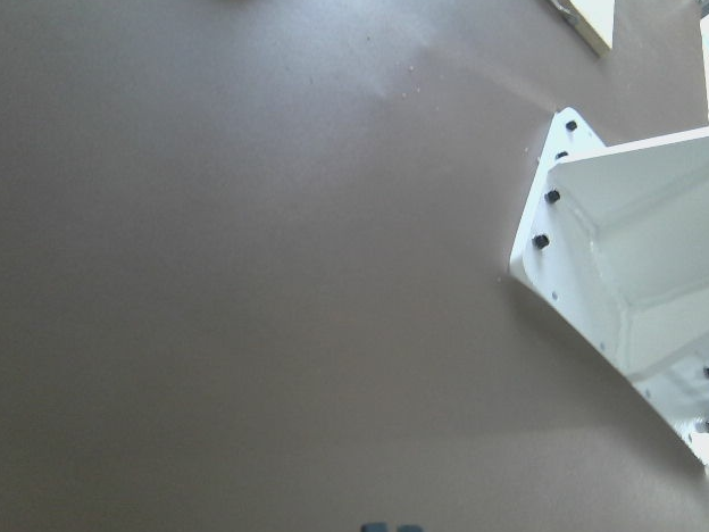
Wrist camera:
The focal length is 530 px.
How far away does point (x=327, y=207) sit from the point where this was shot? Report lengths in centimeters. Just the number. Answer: 30.8
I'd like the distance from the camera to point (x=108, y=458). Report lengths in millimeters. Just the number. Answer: 195
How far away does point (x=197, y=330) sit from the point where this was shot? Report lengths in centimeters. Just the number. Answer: 23.4
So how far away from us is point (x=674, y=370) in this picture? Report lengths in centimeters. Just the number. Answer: 45.5
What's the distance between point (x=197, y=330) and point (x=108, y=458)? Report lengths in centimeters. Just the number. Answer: 6.2
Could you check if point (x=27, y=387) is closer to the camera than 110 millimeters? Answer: No
